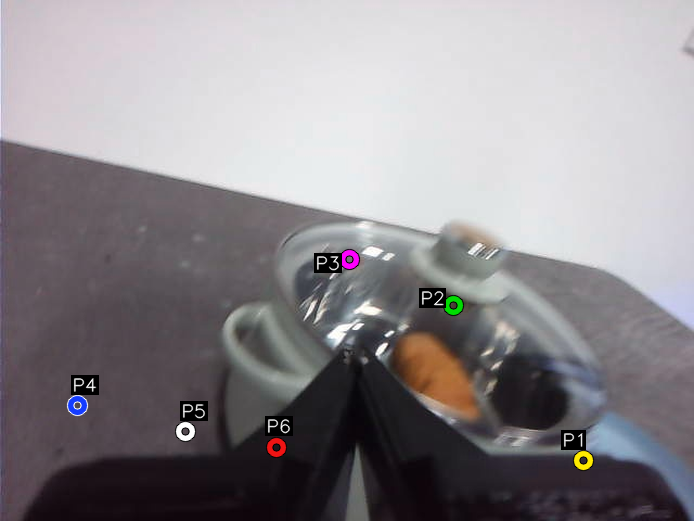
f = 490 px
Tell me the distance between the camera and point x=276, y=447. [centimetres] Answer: The range from the camera to point x=276, y=447 is 8.0 centimeters.
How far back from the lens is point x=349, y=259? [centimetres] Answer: Point x=349, y=259 appears at a camera distance of 40.9 centimeters.
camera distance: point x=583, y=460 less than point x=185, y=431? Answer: yes
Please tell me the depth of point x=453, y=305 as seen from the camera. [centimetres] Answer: The scene depth at point x=453, y=305 is 34.1 centimeters.
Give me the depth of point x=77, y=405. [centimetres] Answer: Point x=77, y=405 appears at a camera distance of 34.3 centimeters.
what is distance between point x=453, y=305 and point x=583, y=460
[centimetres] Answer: A straight line from point x=453, y=305 to point x=583, y=460 would be 28.8 centimeters long.
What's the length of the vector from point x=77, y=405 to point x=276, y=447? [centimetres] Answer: Measured point to point, point x=77, y=405 and point x=276, y=447 are 32.5 centimeters apart.
